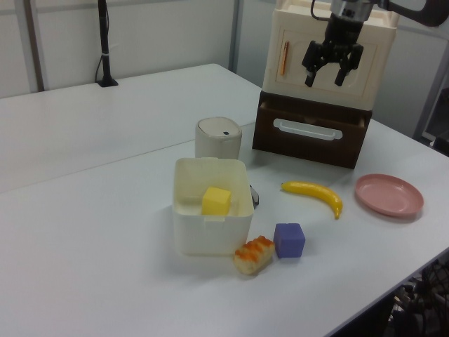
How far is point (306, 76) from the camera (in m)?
1.016
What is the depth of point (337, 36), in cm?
94.7
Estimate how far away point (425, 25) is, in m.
0.688
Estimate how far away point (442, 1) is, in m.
0.648
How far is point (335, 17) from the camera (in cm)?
95.5
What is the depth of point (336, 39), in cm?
95.1
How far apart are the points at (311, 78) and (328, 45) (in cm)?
8.3
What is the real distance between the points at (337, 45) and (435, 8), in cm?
32.8
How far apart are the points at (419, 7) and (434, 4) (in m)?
0.023
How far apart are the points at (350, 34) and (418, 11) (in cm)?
26.8
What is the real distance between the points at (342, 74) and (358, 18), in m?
0.161
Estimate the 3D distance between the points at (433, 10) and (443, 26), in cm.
3.0
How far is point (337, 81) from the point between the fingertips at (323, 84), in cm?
4.4
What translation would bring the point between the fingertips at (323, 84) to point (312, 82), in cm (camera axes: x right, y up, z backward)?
-3.5, -0.2, 3.4
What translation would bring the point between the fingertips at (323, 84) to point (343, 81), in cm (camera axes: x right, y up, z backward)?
5.0, 1.0, -0.5
